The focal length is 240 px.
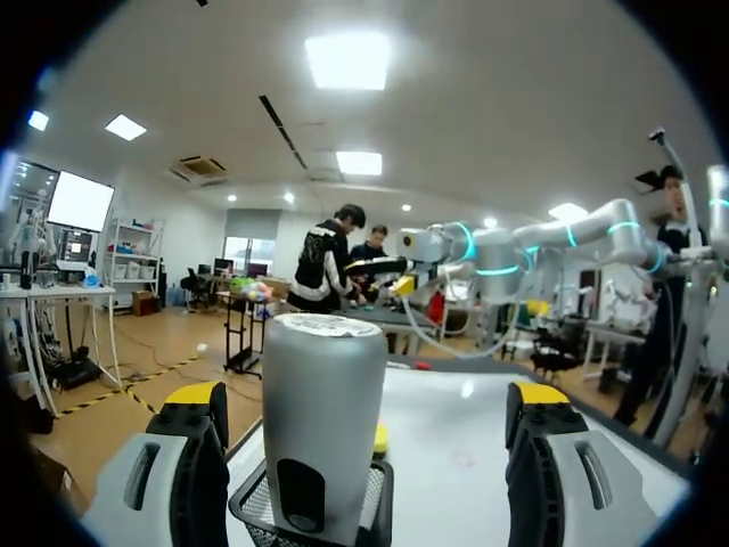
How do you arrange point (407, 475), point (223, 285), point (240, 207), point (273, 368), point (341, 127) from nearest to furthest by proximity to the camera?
point (273, 368) → point (407, 475) → point (341, 127) → point (223, 285) → point (240, 207)

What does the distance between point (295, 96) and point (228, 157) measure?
5.883ft

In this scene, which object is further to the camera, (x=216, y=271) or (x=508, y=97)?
(x=216, y=271)

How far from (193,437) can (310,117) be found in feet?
9.100

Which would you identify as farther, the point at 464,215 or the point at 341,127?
the point at 464,215

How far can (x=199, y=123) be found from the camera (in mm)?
1824

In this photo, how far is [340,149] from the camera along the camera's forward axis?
278.7cm

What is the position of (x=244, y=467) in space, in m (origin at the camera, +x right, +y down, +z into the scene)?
(-0.136, 0.202, 0.176)

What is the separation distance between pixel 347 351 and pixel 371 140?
9.789 feet

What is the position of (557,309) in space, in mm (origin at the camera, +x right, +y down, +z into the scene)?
(3941, 579, 3941)

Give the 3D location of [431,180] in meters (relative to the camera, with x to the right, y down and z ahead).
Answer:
(0.939, -1.563, 3.416)

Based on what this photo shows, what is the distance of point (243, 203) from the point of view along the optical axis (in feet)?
15.290

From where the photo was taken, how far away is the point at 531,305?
13.098 feet

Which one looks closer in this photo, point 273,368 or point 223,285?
point 273,368

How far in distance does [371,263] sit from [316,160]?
10.404 feet

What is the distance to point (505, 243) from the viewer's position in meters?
0.477

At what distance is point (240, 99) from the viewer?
1606 millimetres

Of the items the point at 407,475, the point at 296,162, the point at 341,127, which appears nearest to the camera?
the point at 407,475

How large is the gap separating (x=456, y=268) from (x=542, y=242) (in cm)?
86.4

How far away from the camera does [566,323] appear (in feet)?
6.689

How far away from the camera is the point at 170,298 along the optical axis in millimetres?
3624

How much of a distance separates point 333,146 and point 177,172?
9.872 feet

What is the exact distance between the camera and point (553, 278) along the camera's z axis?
13.027 feet
